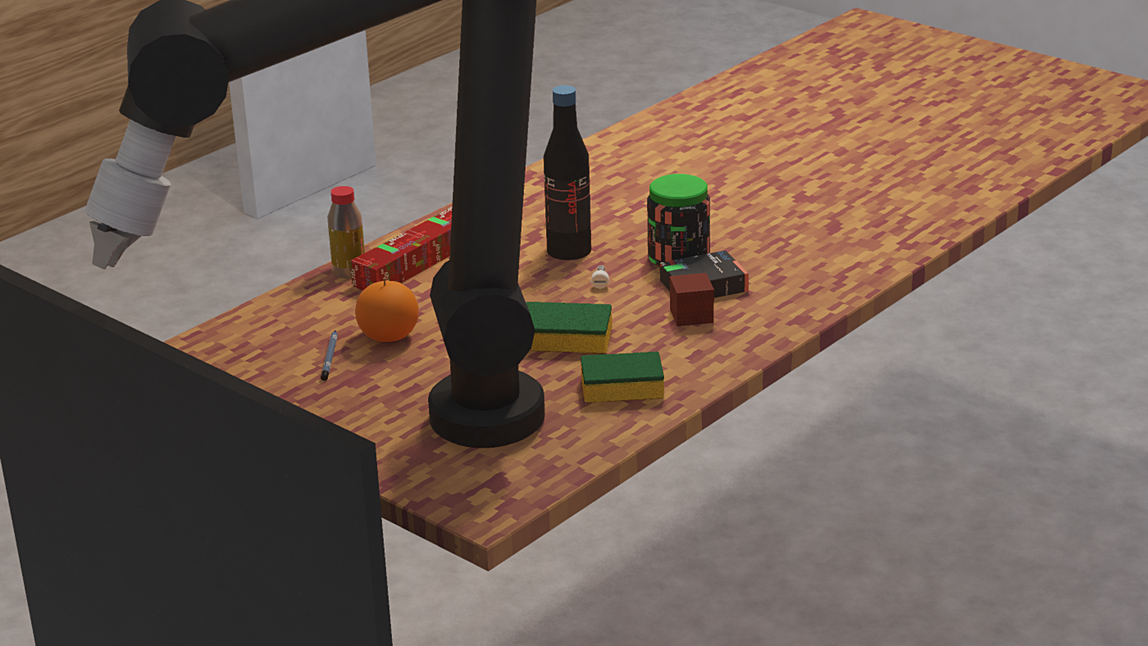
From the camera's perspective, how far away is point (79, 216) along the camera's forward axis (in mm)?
4939

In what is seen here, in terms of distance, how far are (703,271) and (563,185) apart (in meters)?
0.22

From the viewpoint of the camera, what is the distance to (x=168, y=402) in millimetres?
2147

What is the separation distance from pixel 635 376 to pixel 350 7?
22.47 inches

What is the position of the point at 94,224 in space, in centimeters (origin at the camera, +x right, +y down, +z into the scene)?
(-50.5, -10.4, 217.9)

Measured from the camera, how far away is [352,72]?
16.365ft

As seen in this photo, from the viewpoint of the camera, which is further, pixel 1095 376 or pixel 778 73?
pixel 1095 376

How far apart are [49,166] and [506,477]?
9.479 feet

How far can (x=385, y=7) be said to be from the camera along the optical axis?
2.12m

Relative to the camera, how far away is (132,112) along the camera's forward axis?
2149 mm

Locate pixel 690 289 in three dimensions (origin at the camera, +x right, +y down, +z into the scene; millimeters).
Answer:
(144, -41, 2564)

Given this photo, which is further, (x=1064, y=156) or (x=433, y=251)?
(x=1064, y=156)

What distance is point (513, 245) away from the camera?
7.428ft

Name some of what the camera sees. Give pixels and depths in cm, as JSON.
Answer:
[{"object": "bottle", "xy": [344, 230], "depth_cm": 268.6}, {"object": "sponge", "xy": [571, 326], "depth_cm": 251.8}]

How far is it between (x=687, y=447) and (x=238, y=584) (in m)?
1.85

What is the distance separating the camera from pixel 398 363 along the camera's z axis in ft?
8.25

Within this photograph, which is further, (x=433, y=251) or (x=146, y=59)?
(x=433, y=251)

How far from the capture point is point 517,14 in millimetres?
2132
